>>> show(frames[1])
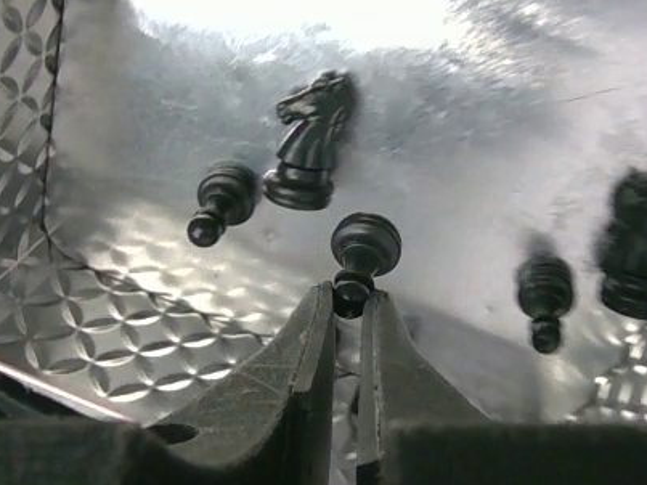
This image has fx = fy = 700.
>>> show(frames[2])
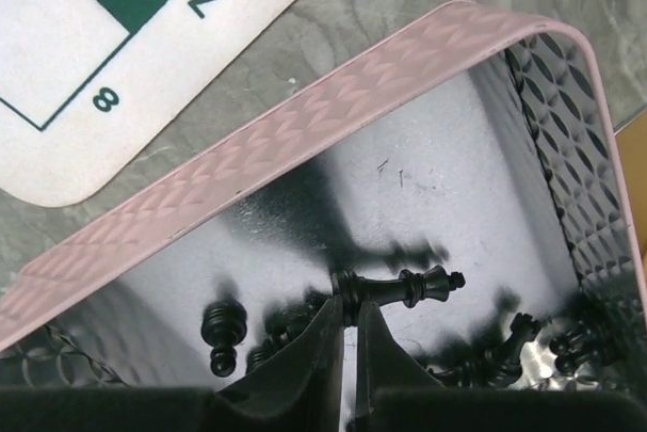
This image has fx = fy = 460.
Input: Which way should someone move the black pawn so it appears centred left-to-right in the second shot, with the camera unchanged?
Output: right
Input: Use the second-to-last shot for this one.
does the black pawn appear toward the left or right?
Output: left
